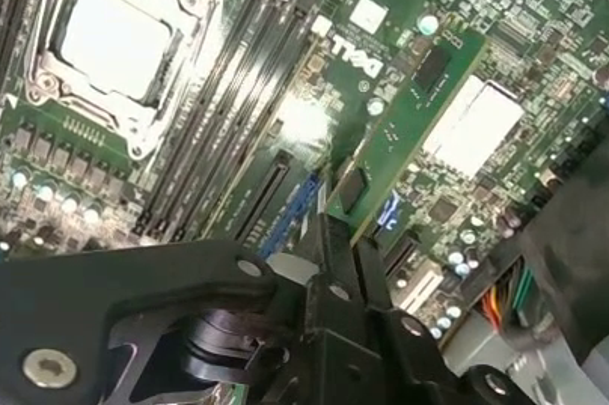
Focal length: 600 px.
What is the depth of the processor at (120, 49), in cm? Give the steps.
Real span ≈ 4.5 cm
Opposite edges: (68, 21), (158, 70)
Apparent span = √((158 − 68)² + (70 − 21)²) = 102 px
Depth = focal length × real span / apparent span = 600 × 4.5 / 102 = 26.5 cm
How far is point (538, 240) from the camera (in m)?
0.277
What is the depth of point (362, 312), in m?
0.131
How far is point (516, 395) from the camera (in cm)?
12.3
